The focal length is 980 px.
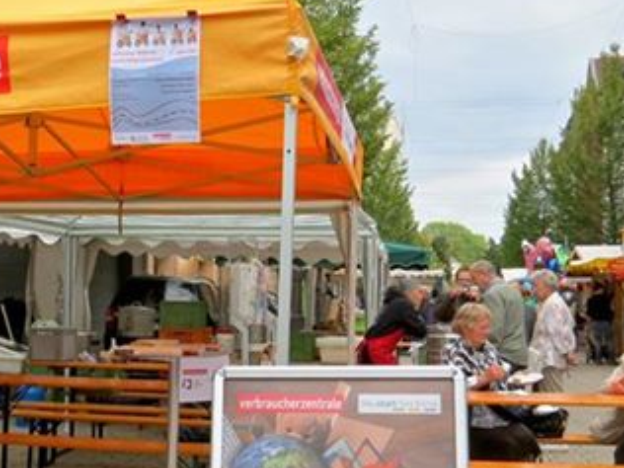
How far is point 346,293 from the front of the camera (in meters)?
7.68

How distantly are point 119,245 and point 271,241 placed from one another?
2.10 meters

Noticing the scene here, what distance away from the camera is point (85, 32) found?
3901 millimetres

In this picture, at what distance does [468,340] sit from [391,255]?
19.4m

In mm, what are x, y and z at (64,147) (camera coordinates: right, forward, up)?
(-1648, 6460, 583)

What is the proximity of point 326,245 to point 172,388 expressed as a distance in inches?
299

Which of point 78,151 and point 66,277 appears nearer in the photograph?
point 78,151

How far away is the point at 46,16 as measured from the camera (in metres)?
3.95

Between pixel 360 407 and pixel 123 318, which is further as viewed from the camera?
pixel 123 318

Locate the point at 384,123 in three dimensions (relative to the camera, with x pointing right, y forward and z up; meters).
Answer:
(1.88, 27.49, 2.95)

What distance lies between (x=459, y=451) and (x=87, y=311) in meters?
12.5

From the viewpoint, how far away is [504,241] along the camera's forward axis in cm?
6963

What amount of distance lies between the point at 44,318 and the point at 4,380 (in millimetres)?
8339

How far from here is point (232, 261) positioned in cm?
1899

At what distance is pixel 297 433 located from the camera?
116 inches

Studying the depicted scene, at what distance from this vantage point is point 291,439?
2.95 m

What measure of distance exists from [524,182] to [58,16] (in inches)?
2327

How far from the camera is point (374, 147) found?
88.2 ft

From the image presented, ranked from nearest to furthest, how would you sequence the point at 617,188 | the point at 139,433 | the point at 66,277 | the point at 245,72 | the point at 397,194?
the point at 245,72 < the point at 139,433 < the point at 66,277 < the point at 617,188 < the point at 397,194

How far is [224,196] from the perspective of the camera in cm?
768

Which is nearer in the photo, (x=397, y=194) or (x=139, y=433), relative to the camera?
(x=139, y=433)

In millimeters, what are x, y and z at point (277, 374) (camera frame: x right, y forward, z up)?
(-108, 3046, -436)

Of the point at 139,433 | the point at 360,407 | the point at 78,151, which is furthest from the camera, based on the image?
the point at 139,433
